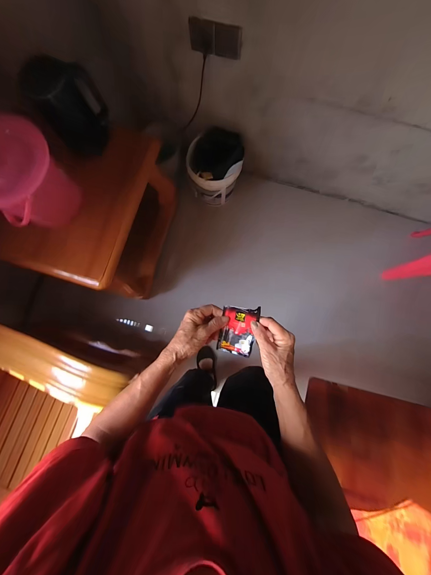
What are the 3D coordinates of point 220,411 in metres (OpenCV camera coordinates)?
(0.010, 0.250, 0.468)

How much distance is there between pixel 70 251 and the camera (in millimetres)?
767

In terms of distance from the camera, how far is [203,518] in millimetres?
212

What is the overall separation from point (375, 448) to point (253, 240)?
1.35 m

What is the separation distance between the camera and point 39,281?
1.22 metres

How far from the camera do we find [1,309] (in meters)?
1.07

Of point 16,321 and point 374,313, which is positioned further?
point 374,313

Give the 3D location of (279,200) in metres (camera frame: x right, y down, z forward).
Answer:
(0.423, -0.577, 1.527)

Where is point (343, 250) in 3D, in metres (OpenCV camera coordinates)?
(0.812, -0.238, 1.472)

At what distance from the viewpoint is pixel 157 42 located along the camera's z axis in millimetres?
822

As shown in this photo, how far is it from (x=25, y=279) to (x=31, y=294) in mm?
89

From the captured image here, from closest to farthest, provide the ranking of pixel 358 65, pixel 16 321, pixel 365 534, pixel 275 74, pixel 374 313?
pixel 365 534 < pixel 358 65 < pixel 275 74 < pixel 16 321 < pixel 374 313

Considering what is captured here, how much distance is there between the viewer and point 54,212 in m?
0.74

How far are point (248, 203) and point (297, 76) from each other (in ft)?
2.63

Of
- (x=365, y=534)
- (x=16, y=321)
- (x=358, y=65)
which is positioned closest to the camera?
(x=365, y=534)

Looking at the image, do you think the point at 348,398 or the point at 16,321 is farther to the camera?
the point at 16,321

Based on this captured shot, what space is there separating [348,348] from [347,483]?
0.98 m

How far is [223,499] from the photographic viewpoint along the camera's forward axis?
0.23 metres

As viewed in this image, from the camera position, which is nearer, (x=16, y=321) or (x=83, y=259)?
(x=83, y=259)

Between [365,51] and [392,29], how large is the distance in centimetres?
6.5

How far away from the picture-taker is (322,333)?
1626 mm

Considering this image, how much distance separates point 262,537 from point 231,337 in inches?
10.31

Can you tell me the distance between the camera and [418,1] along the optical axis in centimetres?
57.3
